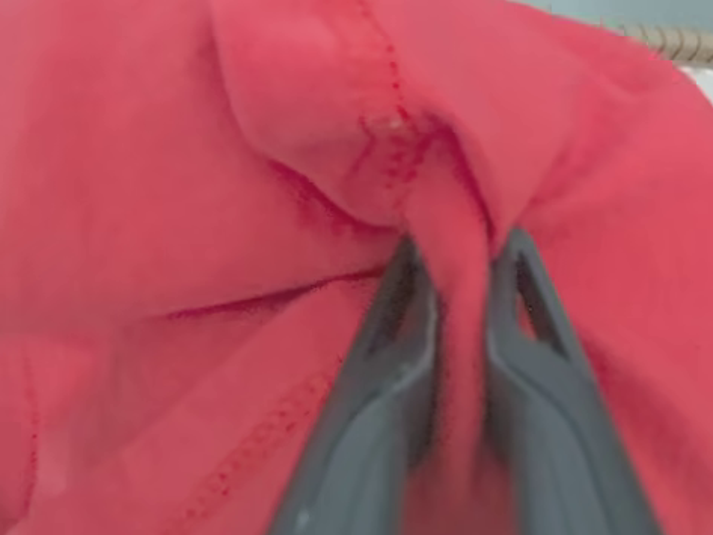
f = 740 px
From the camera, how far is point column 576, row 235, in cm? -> About 11.5 centimeters from the camera.
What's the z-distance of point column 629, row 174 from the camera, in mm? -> 117 millimeters or so.
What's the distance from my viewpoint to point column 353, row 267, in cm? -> Its depth is about 11.2 centimeters.
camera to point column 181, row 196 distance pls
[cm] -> I'd say 11.5 centimeters.
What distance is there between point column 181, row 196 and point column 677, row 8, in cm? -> approx 36.6 centimeters
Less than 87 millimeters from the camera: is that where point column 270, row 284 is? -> no
